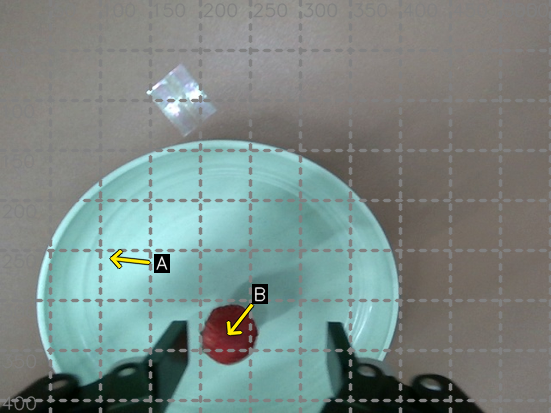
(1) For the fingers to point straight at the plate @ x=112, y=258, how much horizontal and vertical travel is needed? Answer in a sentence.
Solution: You point straight at the plate @ x=112, y=258 after moving 8.5 cm left and 3.2 cm up.
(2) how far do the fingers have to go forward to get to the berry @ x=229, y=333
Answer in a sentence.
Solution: Along the gripper's pointing direction, the berry @ x=229, y=333 lies ahead of the fingertips by 2.2 cm.
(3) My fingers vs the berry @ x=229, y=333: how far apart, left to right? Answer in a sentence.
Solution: Measured sideways from the fingers, the position of the berry @ x=229, y=333 is 1.7 cm left.
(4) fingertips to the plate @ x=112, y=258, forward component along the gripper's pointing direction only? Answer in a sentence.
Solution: The approach-axis offset between the TCP and the plate @ x=112, y=258 is 3.0 cm.
